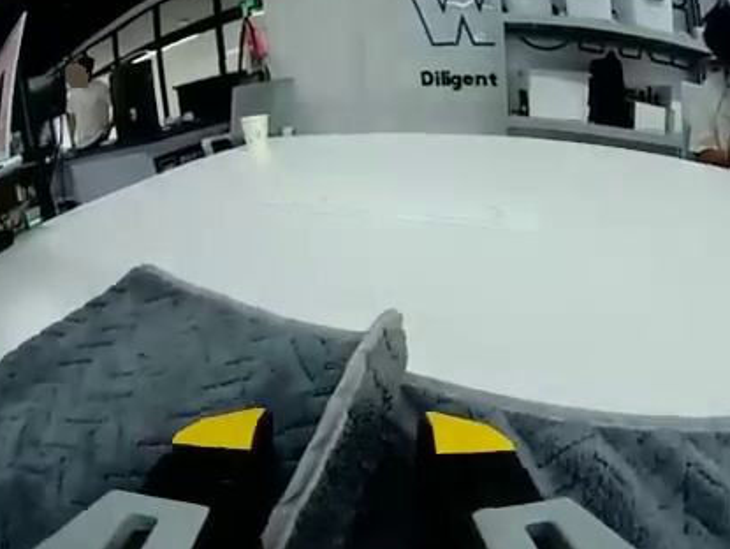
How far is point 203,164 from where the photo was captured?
2.132 feet

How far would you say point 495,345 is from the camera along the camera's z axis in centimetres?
18.8

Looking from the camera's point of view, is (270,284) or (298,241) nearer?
(270,284)

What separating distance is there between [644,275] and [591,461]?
211 millimetres

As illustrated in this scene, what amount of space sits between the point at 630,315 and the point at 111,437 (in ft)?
0.98

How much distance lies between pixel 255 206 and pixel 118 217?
0.18 m

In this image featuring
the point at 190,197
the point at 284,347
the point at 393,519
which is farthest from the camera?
the point at 190,197

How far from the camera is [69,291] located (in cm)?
23.0

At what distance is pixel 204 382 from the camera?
0.15 m

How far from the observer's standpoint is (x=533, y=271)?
10.24 inches

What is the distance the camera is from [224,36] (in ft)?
10.29

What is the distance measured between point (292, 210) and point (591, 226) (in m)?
0.32

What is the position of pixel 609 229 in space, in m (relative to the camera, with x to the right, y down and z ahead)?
(0.264, -0.042, 0.335)

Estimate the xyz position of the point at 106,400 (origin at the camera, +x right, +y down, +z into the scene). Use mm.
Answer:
(-119, 63, 137)

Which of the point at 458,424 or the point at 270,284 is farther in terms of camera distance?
the point at 270,284

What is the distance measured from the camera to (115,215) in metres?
0.39

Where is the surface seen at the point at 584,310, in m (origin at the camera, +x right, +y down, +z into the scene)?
(0.144, 0.026, 0.212)

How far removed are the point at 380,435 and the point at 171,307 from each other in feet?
0.50

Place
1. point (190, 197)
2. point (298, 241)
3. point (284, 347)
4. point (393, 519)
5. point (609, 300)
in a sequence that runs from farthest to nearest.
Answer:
1. point (190, 197)
2. point (298, 241)
3. point (609, 300)
4. point (284, 347)
5. point (393, 519)

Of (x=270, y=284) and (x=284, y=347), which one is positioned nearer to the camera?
(x=284, y=347)

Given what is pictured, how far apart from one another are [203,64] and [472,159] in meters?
3.90

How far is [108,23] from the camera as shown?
116.56 inches

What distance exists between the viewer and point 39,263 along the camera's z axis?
0.27 meters
